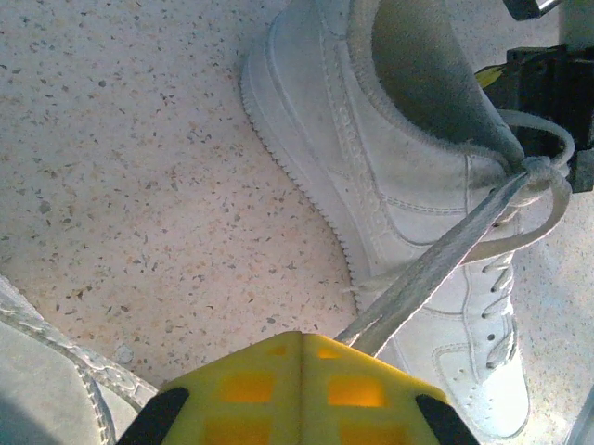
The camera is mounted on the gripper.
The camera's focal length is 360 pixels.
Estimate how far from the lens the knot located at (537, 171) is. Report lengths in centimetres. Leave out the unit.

13.8

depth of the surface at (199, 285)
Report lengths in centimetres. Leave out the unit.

17.9

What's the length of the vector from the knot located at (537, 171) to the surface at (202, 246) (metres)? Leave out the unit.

0.150

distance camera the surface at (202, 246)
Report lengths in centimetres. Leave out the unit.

18.2

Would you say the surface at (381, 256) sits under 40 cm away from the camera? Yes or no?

yes

